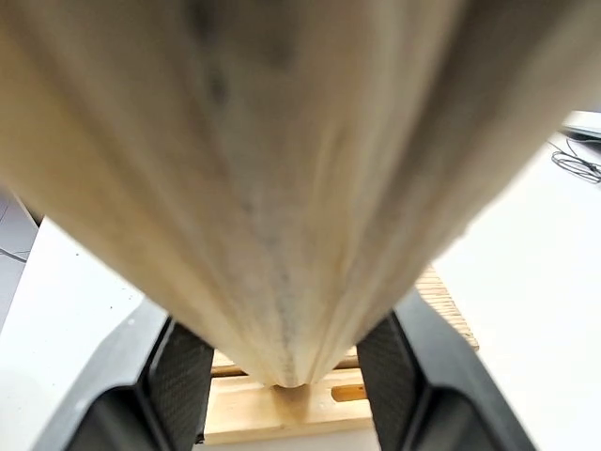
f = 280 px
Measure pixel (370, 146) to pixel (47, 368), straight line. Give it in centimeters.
26.5 centimeters
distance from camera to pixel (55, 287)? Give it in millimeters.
241 millimeters
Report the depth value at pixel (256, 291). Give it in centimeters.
5.8 centimeters
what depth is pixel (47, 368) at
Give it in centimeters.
19.9 centimeters
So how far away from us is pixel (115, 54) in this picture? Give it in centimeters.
3.2 centimeters
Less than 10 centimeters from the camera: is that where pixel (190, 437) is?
yes
